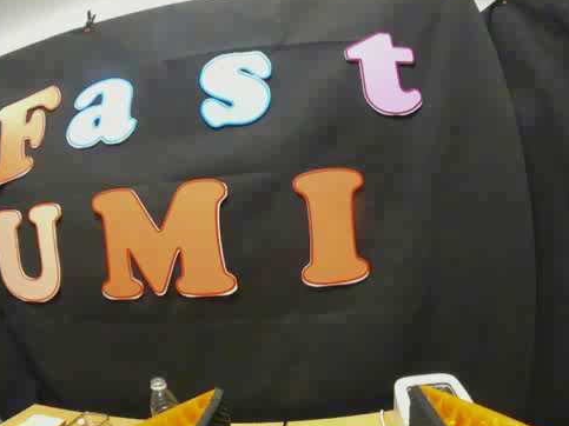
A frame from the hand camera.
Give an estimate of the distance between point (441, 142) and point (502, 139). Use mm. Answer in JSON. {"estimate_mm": 196}
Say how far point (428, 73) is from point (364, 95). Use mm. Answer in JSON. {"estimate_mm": 217}
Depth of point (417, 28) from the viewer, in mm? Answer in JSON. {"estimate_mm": 970}
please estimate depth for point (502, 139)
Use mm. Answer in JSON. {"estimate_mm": 903}
